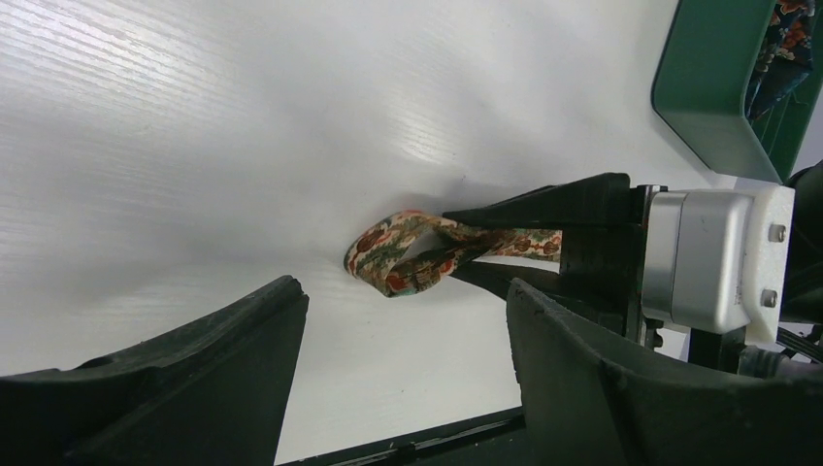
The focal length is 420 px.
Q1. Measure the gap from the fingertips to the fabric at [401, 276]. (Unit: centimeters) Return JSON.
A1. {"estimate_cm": 9.2}

